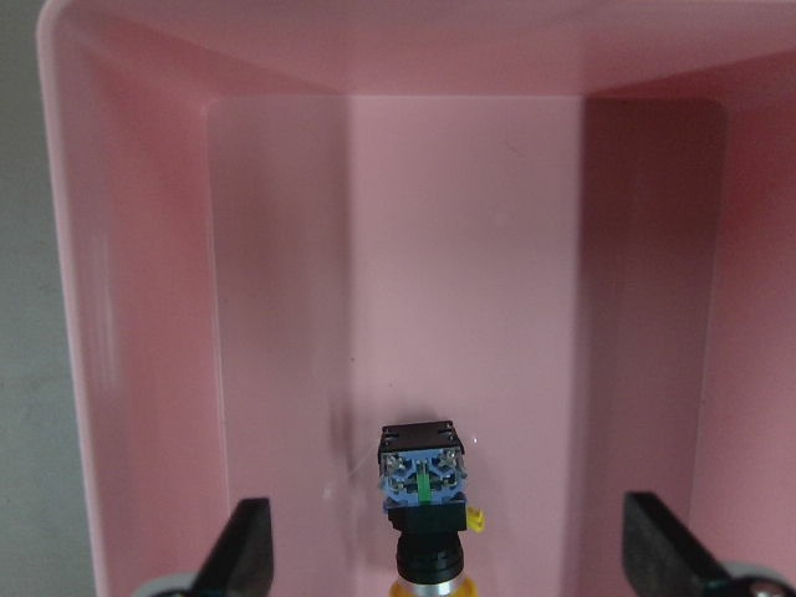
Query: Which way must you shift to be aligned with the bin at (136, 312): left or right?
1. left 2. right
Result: 1. left
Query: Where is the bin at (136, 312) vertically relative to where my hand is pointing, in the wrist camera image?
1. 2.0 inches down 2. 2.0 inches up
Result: 2. 2.0 inches up
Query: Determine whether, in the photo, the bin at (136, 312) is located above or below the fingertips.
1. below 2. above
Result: 2. above
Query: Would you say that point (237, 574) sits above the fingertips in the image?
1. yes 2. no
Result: 2. no
